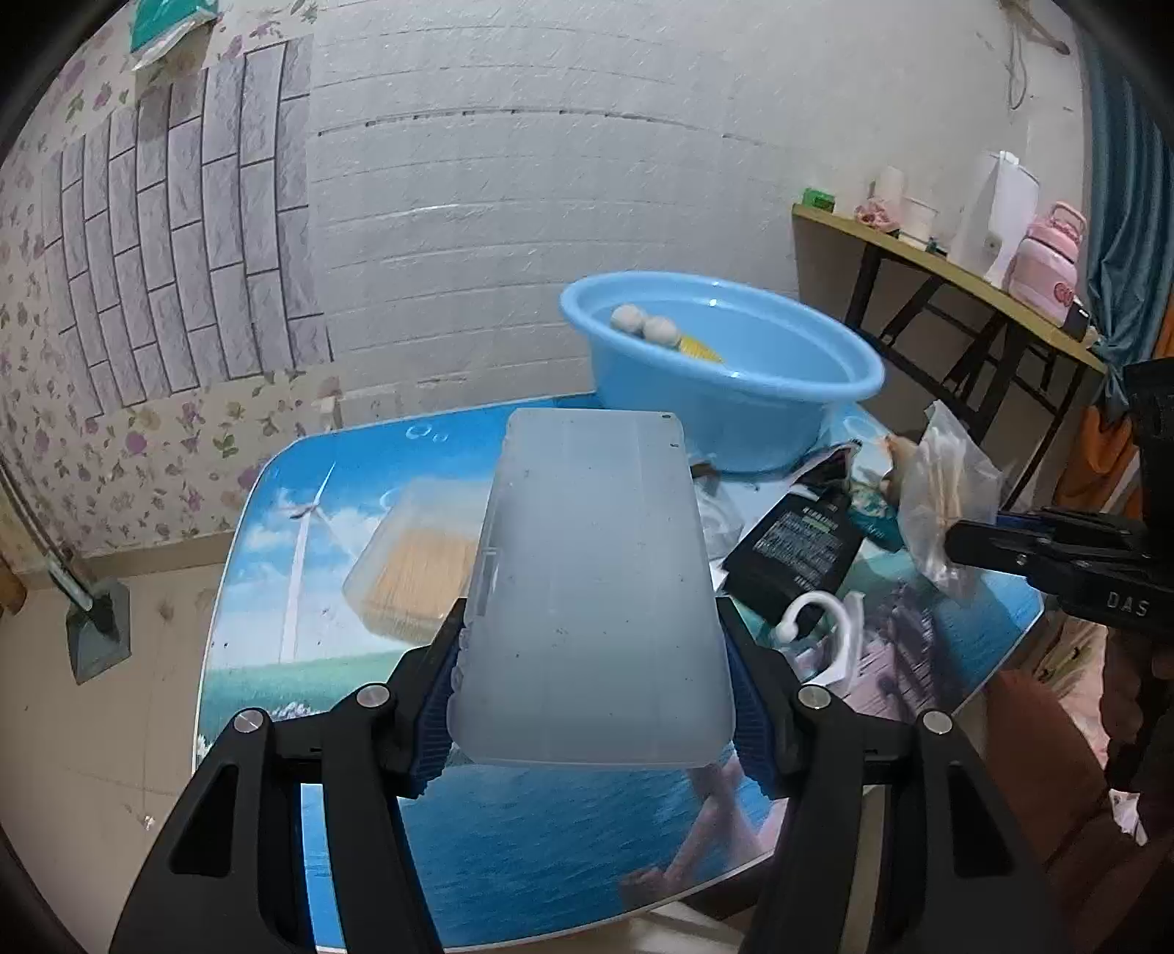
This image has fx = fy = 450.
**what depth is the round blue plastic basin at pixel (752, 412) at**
25.3 cm

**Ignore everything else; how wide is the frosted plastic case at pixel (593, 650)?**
5.7 cm

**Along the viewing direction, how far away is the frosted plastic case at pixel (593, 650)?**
9.2 cm

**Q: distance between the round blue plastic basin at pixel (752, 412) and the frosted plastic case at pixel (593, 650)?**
20.4 cm

